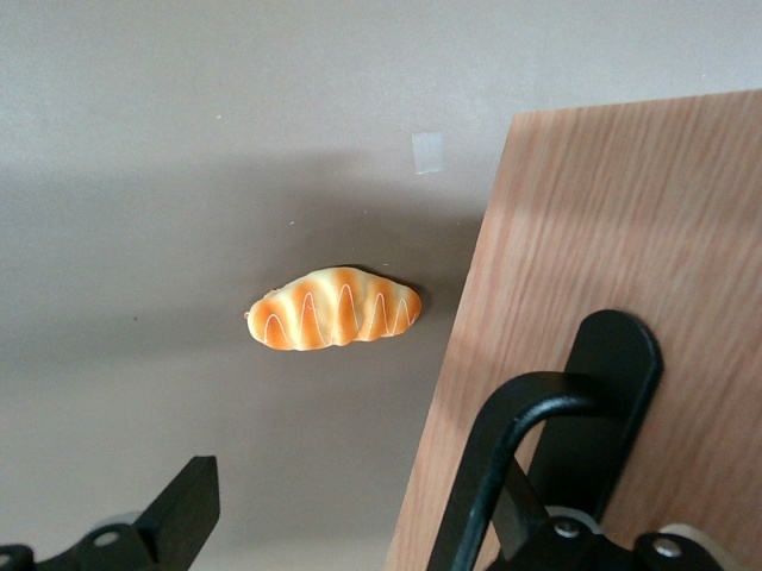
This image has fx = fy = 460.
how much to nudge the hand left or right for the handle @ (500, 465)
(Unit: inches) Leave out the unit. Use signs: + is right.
1.7
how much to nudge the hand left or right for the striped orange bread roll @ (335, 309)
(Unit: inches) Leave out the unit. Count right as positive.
-0.9
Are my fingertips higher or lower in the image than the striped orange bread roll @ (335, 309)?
Lower.
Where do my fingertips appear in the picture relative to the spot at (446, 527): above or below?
Above.
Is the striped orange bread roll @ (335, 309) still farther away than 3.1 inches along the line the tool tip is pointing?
Yes.
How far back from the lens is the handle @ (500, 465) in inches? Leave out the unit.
4.8
